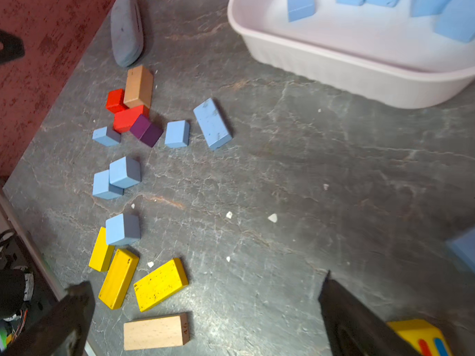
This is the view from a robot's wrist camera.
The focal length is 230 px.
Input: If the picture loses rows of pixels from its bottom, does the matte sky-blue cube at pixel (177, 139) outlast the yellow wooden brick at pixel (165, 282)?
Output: yes
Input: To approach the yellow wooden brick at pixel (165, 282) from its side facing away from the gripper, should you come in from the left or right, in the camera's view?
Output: left
